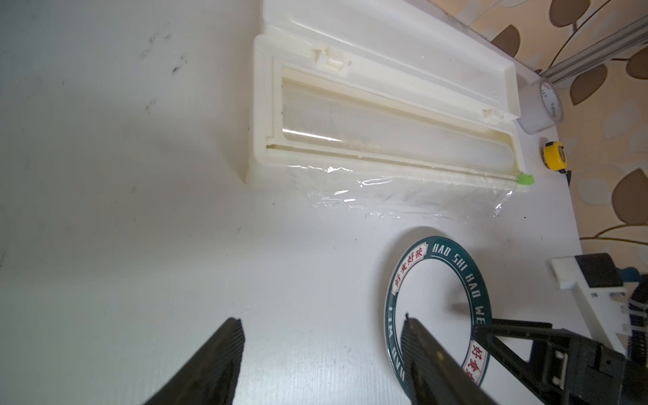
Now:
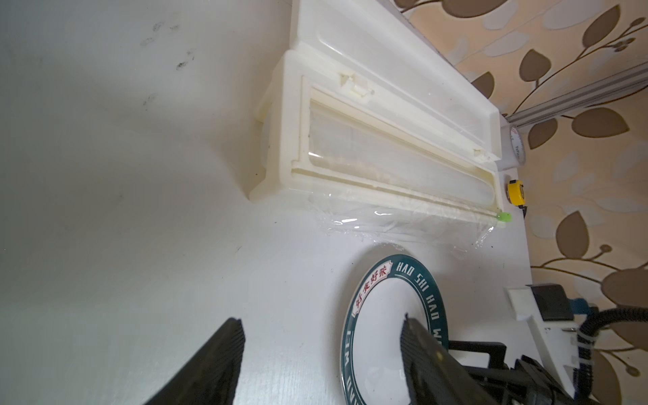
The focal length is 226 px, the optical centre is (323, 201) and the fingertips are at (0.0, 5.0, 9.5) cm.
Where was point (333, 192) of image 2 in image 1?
[312, 164]
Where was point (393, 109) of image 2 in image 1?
[377, 77]
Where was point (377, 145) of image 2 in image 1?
[362, 116]
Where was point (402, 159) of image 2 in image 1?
[393, 127]
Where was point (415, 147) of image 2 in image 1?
[409, 115]
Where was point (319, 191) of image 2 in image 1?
[296, 164]
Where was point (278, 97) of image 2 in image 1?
[251, 81]
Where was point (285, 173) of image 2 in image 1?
[259, 150]
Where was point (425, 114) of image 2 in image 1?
[416, 78]
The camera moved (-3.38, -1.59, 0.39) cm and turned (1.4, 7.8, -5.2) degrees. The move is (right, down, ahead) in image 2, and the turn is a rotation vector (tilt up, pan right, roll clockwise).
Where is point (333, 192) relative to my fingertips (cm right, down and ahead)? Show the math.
Same point in image 1: (312, 164)
Lens distortion: small
Corrected for the turn = (312, 164) rotated by (-1.4, -7.8, 5.2) degrees = (284, 167)
Parallax in x = 284 - 333 = -49 px
Pixels from centre = 284 - 323 = -39 px
Depth = (focal length × move right - pixels from centre × move ahead) / parallax = (226 × (-3.38) - (-39) × 0.39) / (-49) = (-763.88 - (-15.21)) / (-49) = -748.67 / (-49) = 15.3 cm
Right of the camera = (x - centre x) × depth / focal length = (333 - 323) × 15.3 / 226 = 0.7 cm
Down from the camera = (y - centre y) × depth / focal length = (192 - 201) × 15.3 / 226 = -0.6 cm
Offset = (right, down, depth) - fingertips = (0.7, -0.6, 15.3) - (0.0, 5.0, 9.5) = (0.7, -5.6, 5.8) cm
Would the fingertips close on that exact spot? no
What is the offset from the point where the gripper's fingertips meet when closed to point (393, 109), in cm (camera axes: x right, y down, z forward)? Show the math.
Same point in image 1: (377, 77)
Lens distortion: small
Corrected for the turn = (377, 77) rotated by (-1.4, -7.8, 5.2) degrees = (355, 91)
Parallax in x = 355 - 393 = -38 px
Pixels from centre = 355 - 323 = 32 px
Depth = (focal length × move right - pixels from centre × move ahead) / parallax = (226 × (-3.38) - 32 × 0.39) / (-38) = (-763.88 - 12.48) / (-38) = -776.36 / (-38) = 20.4 cm
Right of the camera ≈ 6.3 cm
Down from the camera ≈ -7.8 cm
Offset = (right, down, depth) - fingertips = (6.3, -7.8, 20.4) - (0.0, 5.0, 9.5) = (6.3, -12.8, 10.9) cm
Would the fingertips close on that exact spot? no
